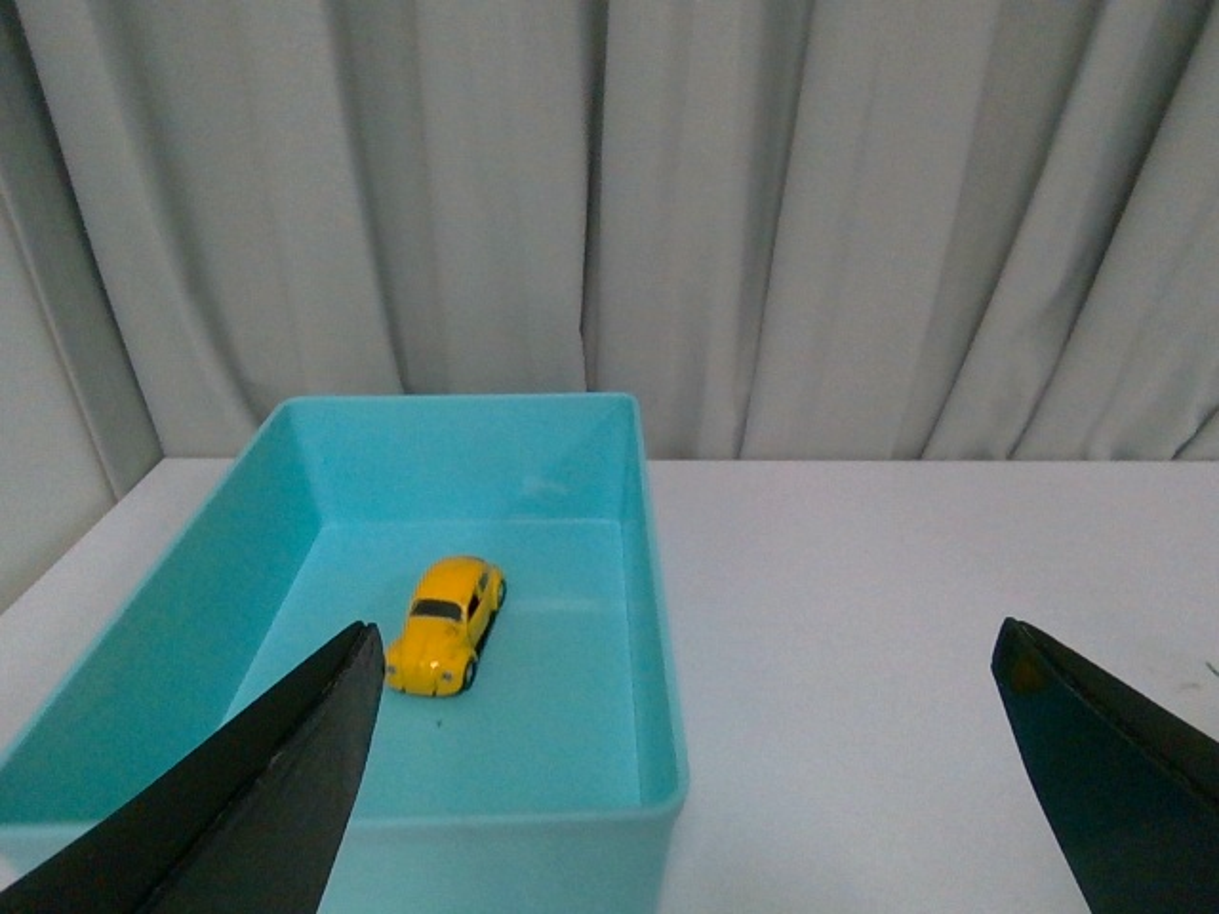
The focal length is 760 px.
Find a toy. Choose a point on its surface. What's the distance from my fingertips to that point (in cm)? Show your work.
Where the fingertips would meet: pixel (675, 628), depth ~ 10.2 cm
Toy: pixel (459, 595), depth ~ 41.8 cm
Ahead = object depth - fingertip depth = 41.8 - 10.2 = 31.6 cm
Right of the fingertips ~ -9.1 cm
Down from the fingertips ~ 4.8 cm
Distance = sqrt(ahead**2 + right**2 + down**2) = sqrt(31.6**2 + (-9.1)**2 + 4.8**2) = 33.2 cm
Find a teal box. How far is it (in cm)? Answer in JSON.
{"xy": [526, 791], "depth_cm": 36.7}
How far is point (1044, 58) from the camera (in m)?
0.47
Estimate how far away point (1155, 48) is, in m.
0.47
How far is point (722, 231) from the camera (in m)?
0.52
